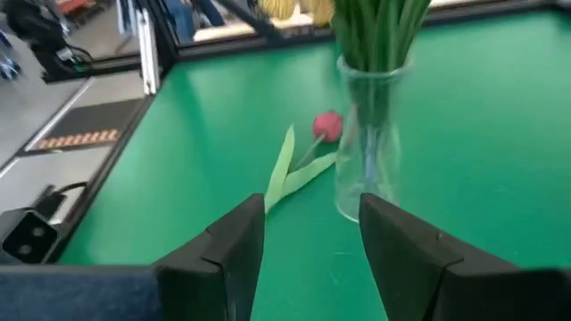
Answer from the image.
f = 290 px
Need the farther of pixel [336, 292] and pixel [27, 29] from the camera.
pixel [27, 29]
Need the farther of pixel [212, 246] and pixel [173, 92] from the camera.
pixel [173, 92]
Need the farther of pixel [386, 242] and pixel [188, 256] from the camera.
pixel [386, 242]
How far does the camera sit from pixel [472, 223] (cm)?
Roughly 24.8 centimeters.
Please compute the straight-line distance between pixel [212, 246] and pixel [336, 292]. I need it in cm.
Around 19.1 centimeters.
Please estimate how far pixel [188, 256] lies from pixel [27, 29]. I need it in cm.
They're about 65.6 centimeters apart.
